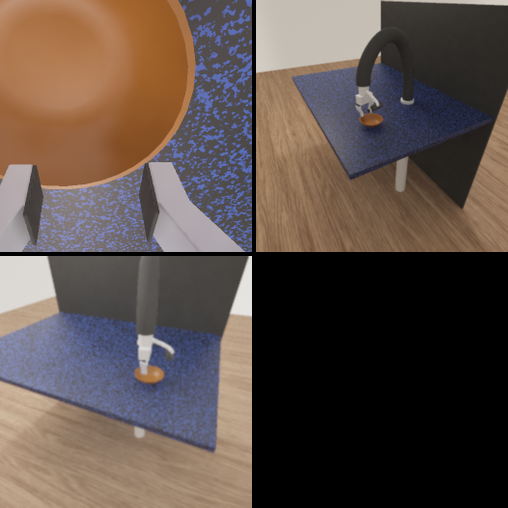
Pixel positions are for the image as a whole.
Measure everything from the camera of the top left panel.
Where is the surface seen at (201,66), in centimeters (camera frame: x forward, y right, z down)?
(15.4, 4.0, -3.2)

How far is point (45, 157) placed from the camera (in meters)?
0.160

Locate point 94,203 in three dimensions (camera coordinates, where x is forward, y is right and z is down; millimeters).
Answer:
(223, -27, 67)

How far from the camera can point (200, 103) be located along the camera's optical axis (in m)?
0.168

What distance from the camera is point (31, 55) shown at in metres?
0.136

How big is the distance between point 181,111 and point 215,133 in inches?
2.60

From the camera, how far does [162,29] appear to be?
0.115 meters

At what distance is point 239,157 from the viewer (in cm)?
20.0

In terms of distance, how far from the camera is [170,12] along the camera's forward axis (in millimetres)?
104

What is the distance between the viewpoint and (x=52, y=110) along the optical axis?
0.516 feet

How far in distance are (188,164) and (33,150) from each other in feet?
0.365

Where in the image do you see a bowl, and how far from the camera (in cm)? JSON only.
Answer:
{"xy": [43, 62], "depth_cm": 13.9}

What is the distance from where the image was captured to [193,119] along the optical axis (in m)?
0.175
